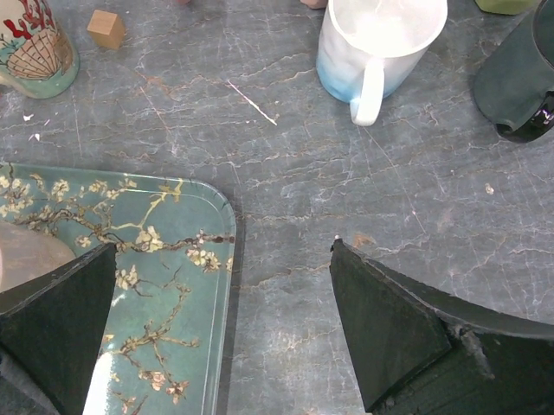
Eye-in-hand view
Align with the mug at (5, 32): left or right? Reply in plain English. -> Left, that's it.
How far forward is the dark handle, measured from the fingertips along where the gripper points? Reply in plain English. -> About 13.8cm, forward only.
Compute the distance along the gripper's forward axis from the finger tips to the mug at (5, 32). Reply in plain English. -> Roughly 20.8cm.
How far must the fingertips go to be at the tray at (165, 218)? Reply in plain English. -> The tray is 20.3cm away.
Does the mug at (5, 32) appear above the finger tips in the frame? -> Yes.
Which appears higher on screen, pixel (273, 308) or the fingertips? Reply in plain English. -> In the photo, the fingertips appear higher than pixel (273, 308).
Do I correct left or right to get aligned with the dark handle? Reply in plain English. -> Going by the photo, right.
